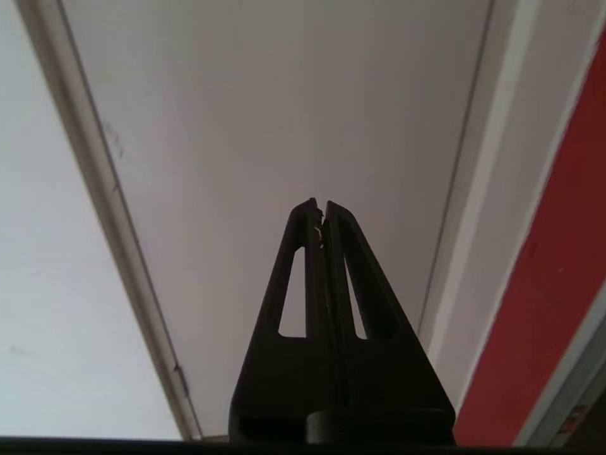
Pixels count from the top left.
Find the real distance, not the image one, between the spot at (166, 356) and the spot at (520, 366). Report lengths in millimeters. Digits only.
=> 655
Can you tell if the spot at (24, 398) is closer to the camera than the spot at (202, 198)?
=> No.
Find the distance between the spot at (93, 29) and the camera. Report lengths in millimeters. Digits only.
=> 473
is the spot at (520, 366) behind the spot at (389, 120) depth-wise
=> Yes.
I'd like the distance from the camera to the spot at (351, 83). Report lengths in millimeters. Digits only.
=> 552
What's the z-distance of the spot at (166, 356) from the camera? Report lengths in millimeters. Digits only.
=> 811
